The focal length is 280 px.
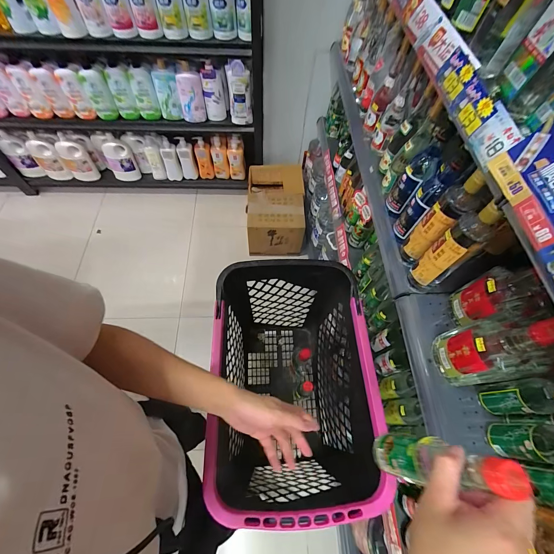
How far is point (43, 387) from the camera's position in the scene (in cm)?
22.2

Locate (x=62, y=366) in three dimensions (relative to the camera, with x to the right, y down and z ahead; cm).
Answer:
(-19.5, 8.2, 25.0)

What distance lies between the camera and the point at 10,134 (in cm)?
129.7

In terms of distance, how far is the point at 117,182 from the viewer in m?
1.565

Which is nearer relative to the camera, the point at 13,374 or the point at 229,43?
the point at 13,374

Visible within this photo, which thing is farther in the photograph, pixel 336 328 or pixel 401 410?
pixel 336 328

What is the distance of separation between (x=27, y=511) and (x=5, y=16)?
148.5cm

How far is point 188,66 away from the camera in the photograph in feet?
3.629

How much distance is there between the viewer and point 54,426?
21.8 cm

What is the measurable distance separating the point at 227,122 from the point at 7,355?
1.358m

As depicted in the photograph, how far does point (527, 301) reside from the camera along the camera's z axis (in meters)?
0.488

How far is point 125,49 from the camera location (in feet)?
3.389

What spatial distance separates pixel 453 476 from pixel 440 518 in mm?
37

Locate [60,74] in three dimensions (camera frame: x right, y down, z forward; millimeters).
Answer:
(-852, -796, 1084)

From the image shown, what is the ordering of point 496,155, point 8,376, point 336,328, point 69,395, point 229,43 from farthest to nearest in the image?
point 229,43
point 336,328
point 496,155
point 69,395
point 8,376

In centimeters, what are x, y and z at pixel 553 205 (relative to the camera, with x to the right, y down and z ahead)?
(31.7, -8.2, 31.6)

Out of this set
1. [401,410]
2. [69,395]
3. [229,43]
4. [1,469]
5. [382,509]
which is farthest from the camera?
[229,43]

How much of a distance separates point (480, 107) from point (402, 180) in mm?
240

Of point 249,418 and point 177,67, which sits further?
point 177,67

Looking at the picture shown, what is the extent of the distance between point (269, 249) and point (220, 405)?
3.668ft

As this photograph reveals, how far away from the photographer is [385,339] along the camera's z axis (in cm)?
78.6

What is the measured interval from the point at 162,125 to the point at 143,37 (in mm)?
341

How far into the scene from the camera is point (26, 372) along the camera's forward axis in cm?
21.3
